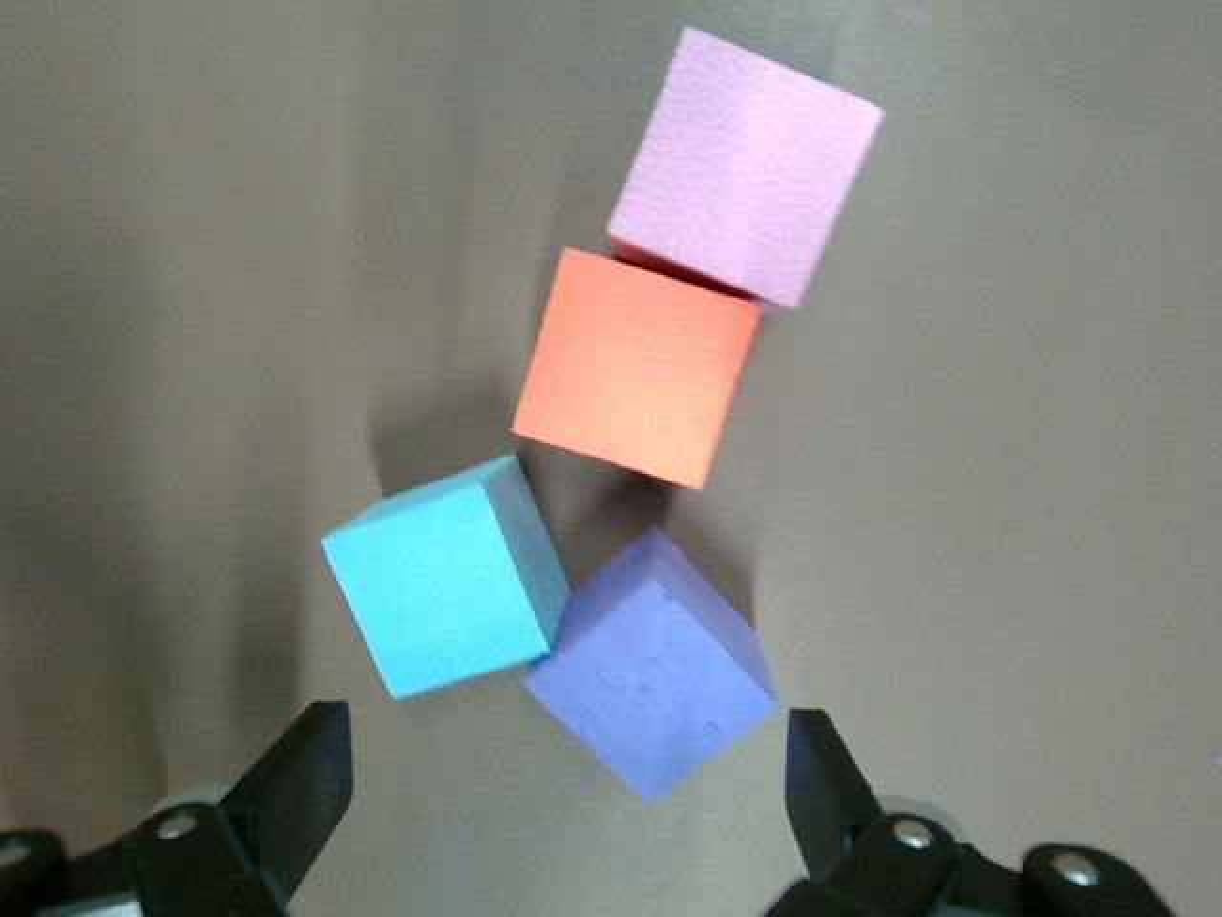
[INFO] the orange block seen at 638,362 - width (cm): 6.1
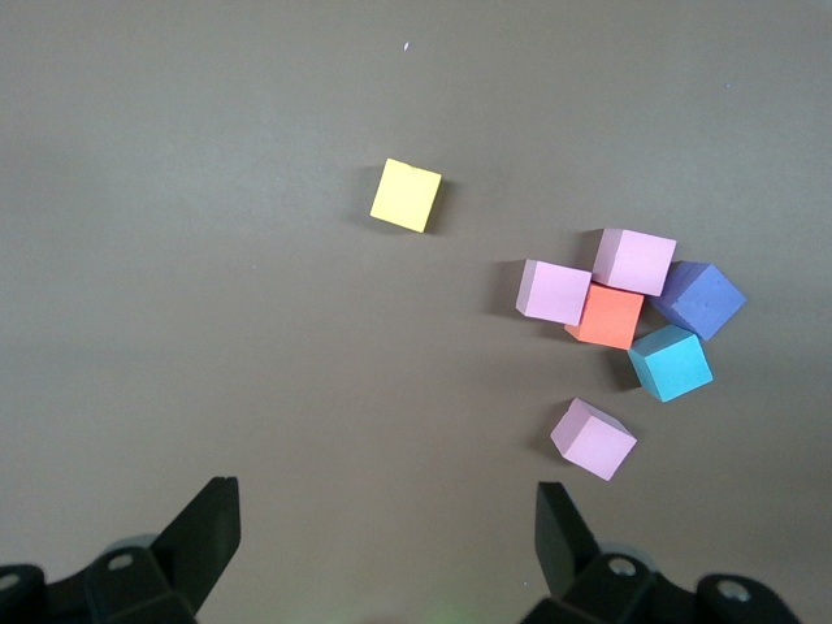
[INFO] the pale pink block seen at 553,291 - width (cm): 7.3
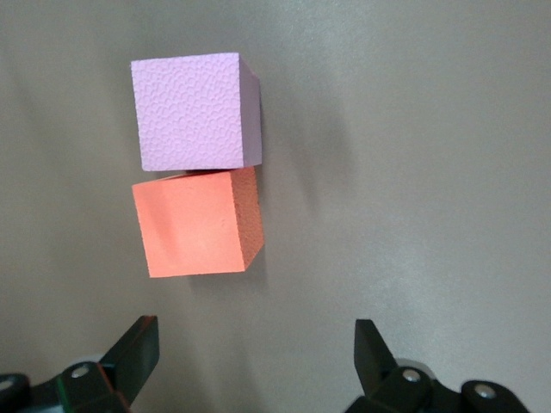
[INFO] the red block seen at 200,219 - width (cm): 7.9
